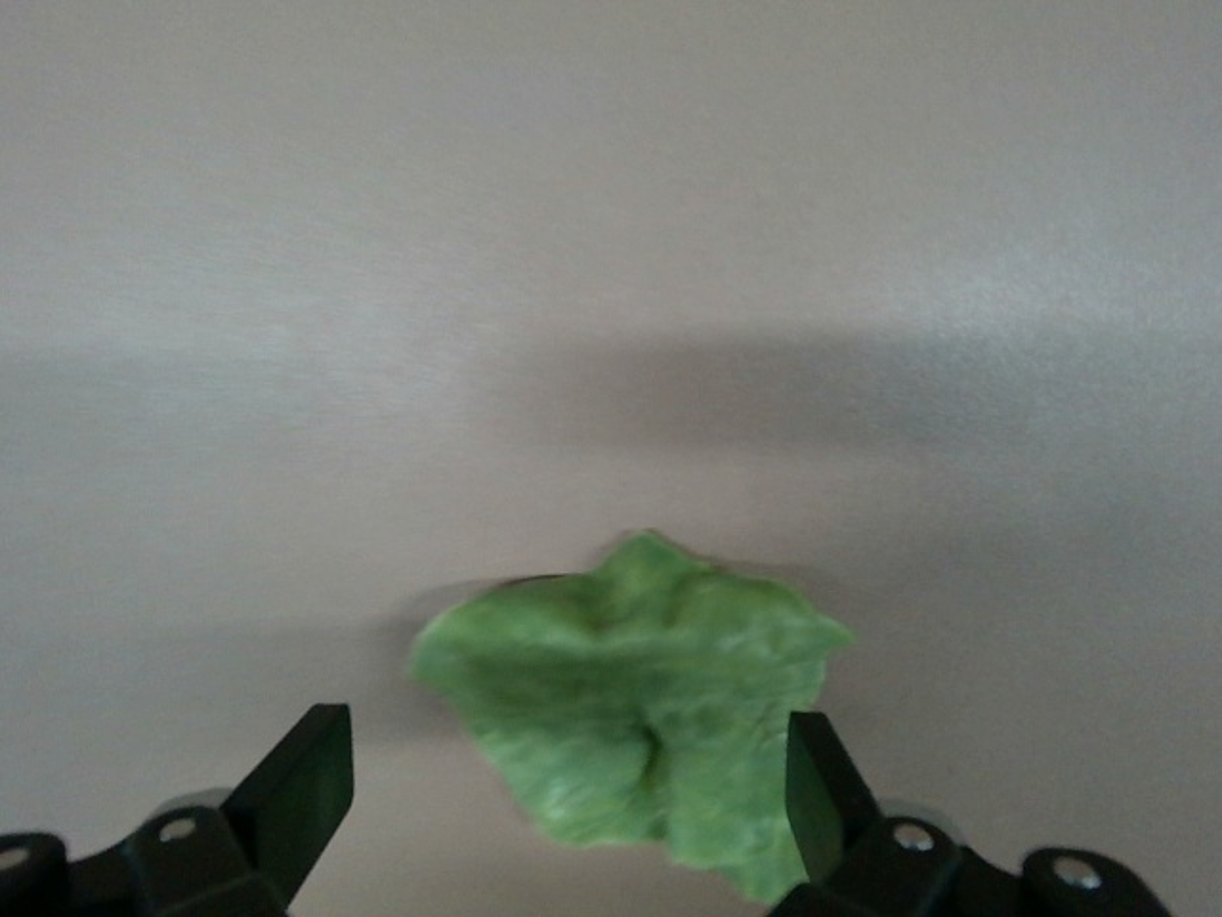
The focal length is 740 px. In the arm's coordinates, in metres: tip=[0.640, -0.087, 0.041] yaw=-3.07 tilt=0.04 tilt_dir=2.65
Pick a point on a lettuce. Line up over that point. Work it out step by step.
Lettuce: pixel (640, 717)
Spot straight below the gripper: (575, 680)
Offset right in the picture ≈ 0.018 m
Offset up in the picture ≈ -0.012 m
Picture right, in the arm's axes = (cos(yaw), sin(yaw)) = (cos(-3.07), sin(-3.07)) = (-0.997, -0.072)
Picture up, in the arm's axes = (-sin(yaw), cos(yaw)) = (0.072, -0.997)
Move = offset right · picture right + offset up · picture up = 0.018 · (-0.997, -0.072) + (-0.012) · (0.072, -0.997) = (-0.019, 0.011) m
Goal = tip + move = (0.640, -0.087) + (-0.019, 0.011) = (0.621, -0.076) m
Length of the move = √((-0.019)² + 0.011²) = 0.022 m
Lined up already (within 0.02 m)? 0.022 ≥ 0.02, so no
